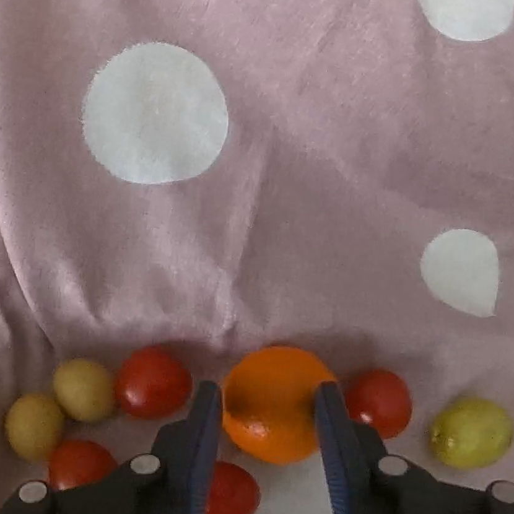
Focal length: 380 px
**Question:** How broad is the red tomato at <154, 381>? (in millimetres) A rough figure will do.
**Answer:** about 28 mm

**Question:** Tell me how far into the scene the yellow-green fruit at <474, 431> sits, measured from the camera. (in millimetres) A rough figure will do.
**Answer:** about 142 mm

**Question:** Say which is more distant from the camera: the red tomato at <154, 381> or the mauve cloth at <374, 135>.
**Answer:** the mauve cloth

